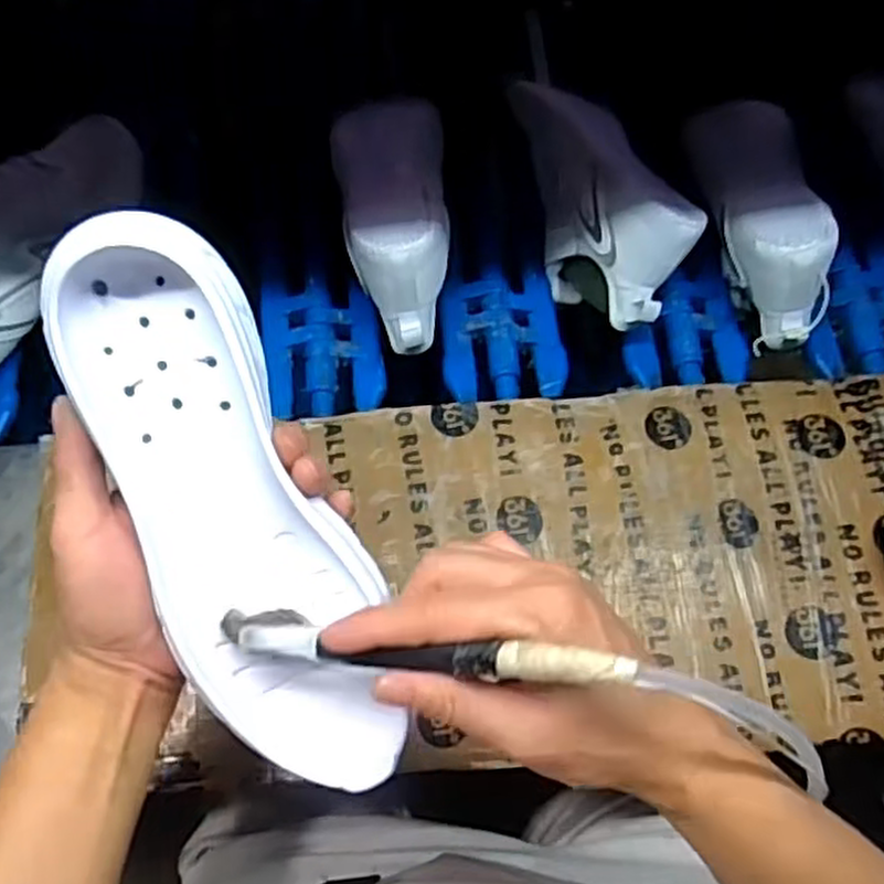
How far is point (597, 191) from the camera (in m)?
0.608
